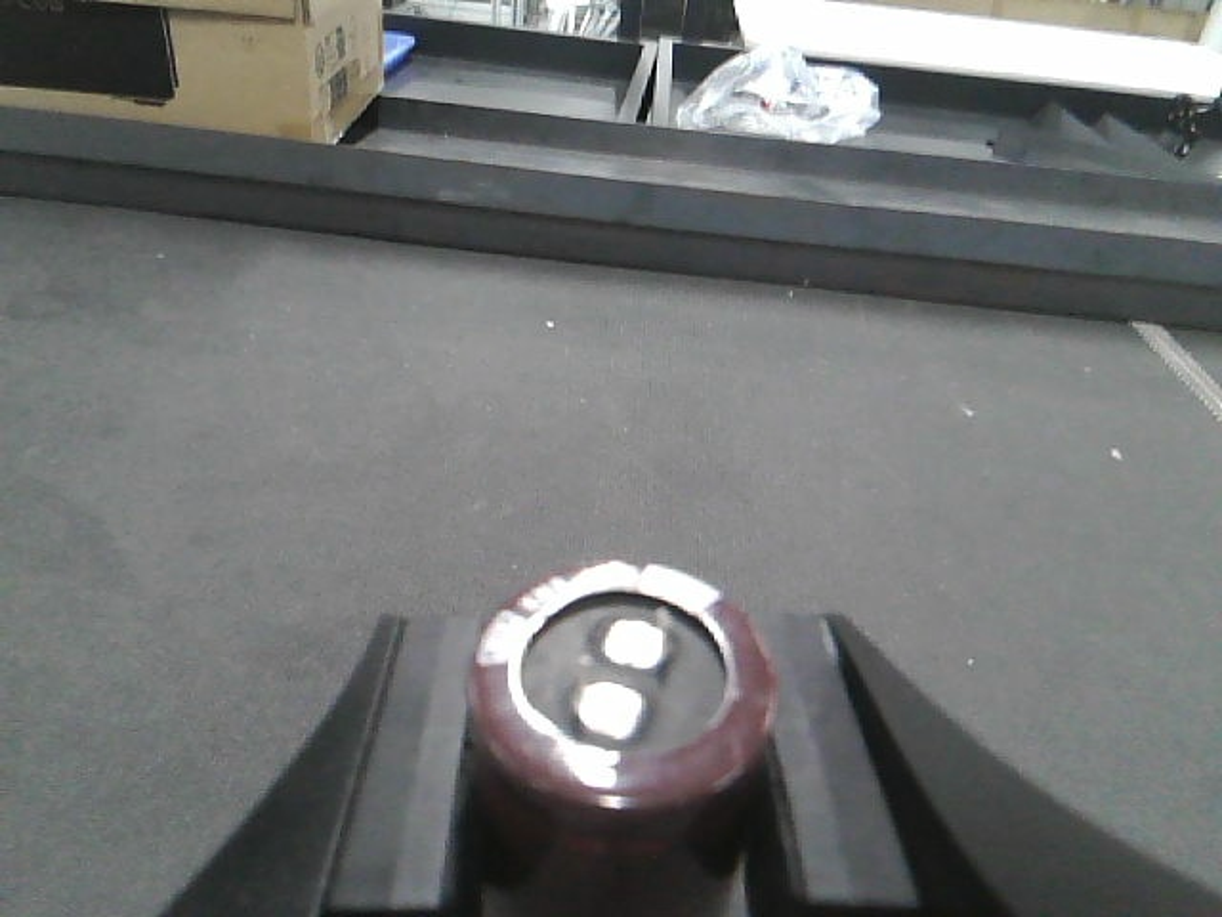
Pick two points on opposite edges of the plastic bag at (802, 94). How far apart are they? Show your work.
Actual span ≈ 26.5 cm
Edge pixels: (702, 84), (877, 102)
Span in the image = √((877 - 702)² + (102 - 84)²) = 176 px
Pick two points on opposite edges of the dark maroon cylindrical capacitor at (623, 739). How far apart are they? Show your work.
Actual span ≈ 2.7 cm
Edge pixels: (474, 739), (766, 739)
Span in the image = 766 - 474 = 292 px
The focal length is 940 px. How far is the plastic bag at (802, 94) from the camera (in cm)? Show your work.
Distance = focal length × actual span / span in the image = 940 × 26.5 / 176 = 141.5 cm
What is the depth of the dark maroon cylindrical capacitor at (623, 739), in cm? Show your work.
Distance = focal length × actual span / span in the image = 940 × 2.7 / 292 = 8.7 cm
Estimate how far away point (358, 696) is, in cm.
9.6
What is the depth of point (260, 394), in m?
0.60
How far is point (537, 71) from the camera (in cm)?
162.4
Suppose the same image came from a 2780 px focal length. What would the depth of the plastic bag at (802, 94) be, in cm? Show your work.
Distance = focal length × actual span / span in the image = 2780 × 26.5 / 176 = 418.6 cm
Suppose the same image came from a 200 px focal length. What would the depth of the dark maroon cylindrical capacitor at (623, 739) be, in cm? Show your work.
Distance = focal length × actual span / span in the image = 200 × 2.7 / 292 = 1.8 cm
